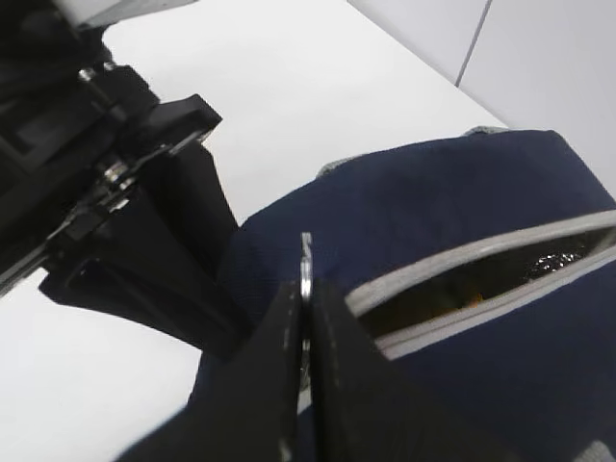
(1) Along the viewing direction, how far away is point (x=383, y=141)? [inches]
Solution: 21.8 in
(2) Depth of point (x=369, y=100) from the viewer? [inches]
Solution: 23.5 in
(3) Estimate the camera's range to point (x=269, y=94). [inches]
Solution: 23.4 in
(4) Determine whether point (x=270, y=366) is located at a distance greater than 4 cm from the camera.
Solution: Yes
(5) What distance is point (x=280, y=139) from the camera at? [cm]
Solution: 54.7 cm
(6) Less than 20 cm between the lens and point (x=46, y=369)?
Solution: No
